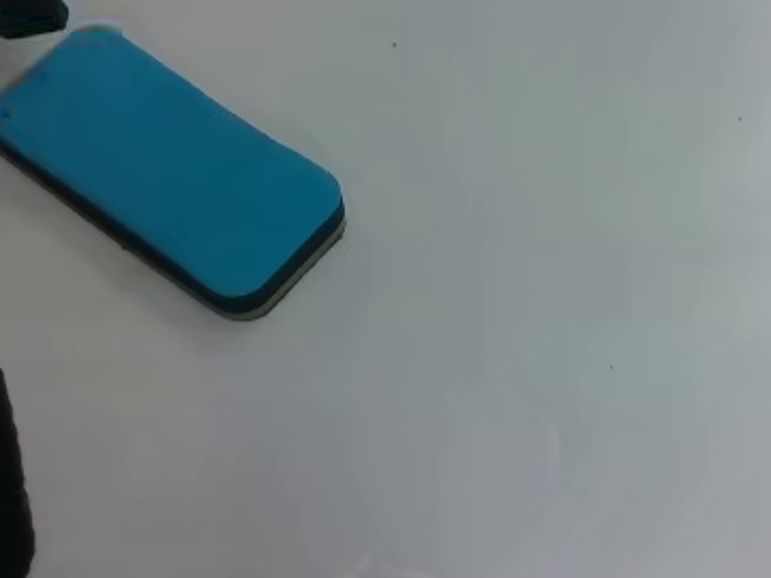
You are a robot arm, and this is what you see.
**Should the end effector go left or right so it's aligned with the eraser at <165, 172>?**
left

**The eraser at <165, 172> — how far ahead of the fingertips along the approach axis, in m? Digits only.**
0.262

